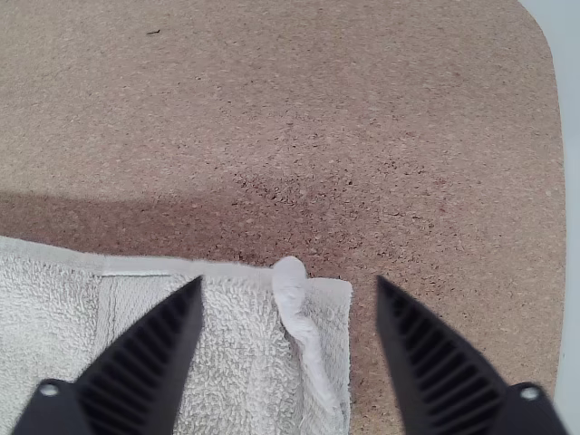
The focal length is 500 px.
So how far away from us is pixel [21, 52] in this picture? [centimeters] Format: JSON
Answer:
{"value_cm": 19.1}
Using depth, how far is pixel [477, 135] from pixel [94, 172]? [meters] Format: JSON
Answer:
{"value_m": 0.153}
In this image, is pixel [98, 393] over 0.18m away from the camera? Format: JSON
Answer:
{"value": false}
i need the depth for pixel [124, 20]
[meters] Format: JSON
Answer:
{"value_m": 0.192}
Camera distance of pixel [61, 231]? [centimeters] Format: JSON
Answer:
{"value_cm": 18.2}
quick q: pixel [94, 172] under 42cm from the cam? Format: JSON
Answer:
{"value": true}
